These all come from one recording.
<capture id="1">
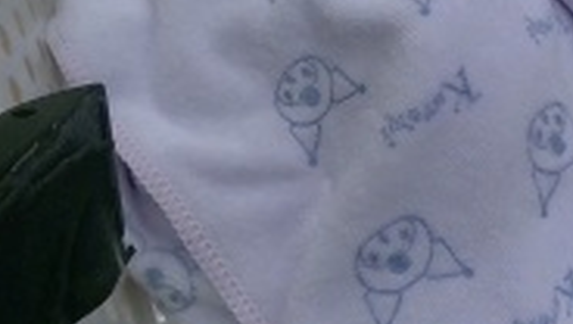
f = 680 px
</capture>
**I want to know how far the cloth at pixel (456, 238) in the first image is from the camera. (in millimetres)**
~162 millimetres.

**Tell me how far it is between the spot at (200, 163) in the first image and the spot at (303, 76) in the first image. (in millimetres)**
~36 millimetres.

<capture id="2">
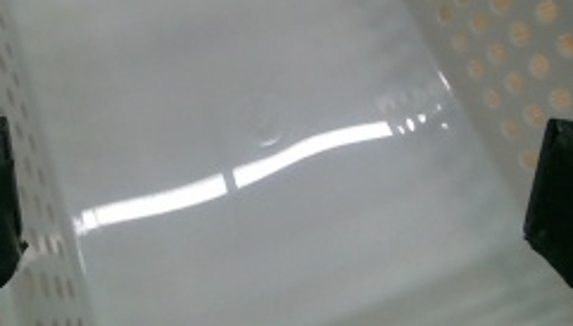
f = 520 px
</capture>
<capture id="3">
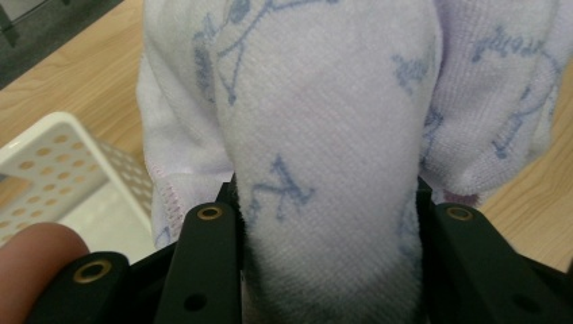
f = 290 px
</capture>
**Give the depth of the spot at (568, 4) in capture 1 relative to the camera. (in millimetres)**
~186 millimetres.

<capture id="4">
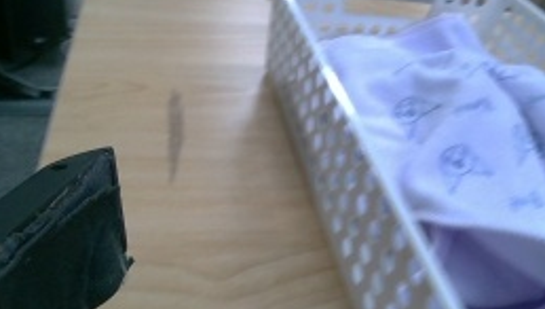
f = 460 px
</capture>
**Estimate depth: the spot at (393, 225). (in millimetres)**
~168 millimetres.

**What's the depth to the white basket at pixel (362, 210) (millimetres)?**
~200 millimetres.

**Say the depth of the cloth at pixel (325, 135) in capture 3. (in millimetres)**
~64 millimetres.

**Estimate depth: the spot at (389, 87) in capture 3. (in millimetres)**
~65 millimetres.

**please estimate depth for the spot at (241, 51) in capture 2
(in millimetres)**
~248 millimetres.

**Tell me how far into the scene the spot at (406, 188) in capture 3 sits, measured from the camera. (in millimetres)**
~70 millimetres.

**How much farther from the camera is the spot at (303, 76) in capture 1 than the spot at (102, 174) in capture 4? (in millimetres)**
102 millimetres.

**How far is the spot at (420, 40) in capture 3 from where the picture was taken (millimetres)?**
~66 millimetres.

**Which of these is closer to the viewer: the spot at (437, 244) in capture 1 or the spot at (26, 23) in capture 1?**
The spot at (437, 244) in capture 1.

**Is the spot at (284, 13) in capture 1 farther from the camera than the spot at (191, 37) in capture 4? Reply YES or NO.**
NO.

